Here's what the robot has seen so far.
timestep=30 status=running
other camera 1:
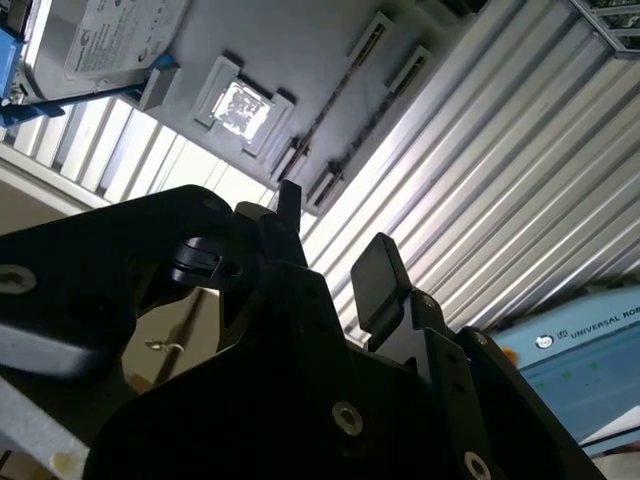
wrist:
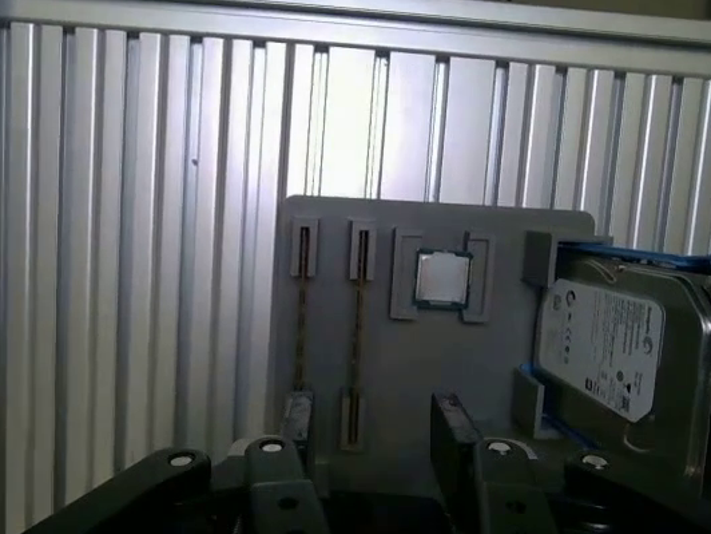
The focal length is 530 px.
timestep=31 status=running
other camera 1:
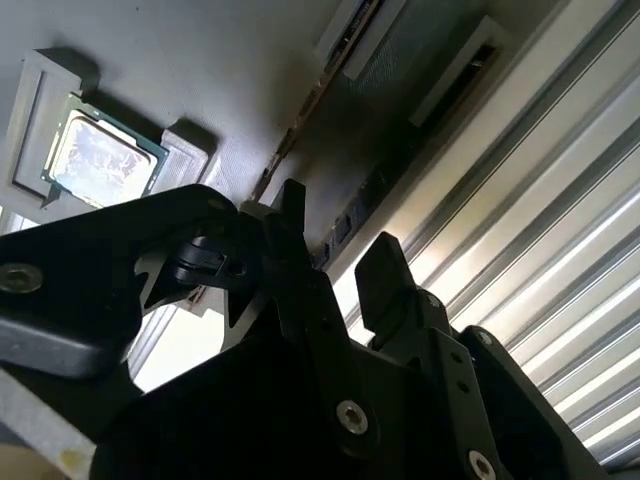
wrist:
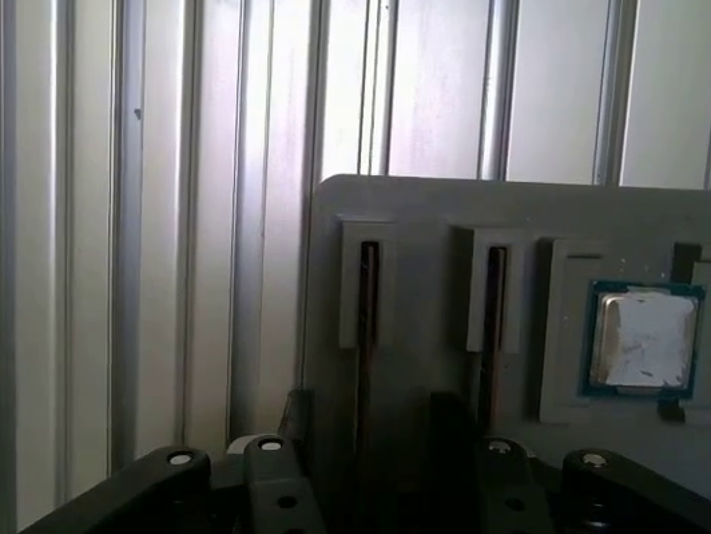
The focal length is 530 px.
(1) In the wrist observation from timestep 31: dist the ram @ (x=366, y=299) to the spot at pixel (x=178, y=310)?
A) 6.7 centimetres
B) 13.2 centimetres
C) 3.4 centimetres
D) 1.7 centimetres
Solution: A
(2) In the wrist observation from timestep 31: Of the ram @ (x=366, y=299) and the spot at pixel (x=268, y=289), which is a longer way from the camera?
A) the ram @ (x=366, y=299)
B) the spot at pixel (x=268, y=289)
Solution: B
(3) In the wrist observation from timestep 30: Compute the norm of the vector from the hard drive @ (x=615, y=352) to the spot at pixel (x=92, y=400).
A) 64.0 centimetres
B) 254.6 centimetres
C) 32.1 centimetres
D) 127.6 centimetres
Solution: C
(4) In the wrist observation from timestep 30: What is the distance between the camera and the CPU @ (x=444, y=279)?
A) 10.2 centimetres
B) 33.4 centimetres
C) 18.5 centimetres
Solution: B
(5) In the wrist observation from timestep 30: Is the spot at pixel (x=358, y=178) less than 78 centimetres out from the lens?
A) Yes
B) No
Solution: A
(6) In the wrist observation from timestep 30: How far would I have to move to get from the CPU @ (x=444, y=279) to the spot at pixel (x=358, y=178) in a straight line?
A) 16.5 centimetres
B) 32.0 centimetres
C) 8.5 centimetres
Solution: C
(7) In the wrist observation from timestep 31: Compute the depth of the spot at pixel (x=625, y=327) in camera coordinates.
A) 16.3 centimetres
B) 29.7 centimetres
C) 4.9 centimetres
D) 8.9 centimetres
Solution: A
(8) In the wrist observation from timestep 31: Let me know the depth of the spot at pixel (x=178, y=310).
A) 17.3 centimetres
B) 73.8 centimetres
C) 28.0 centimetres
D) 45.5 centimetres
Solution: A
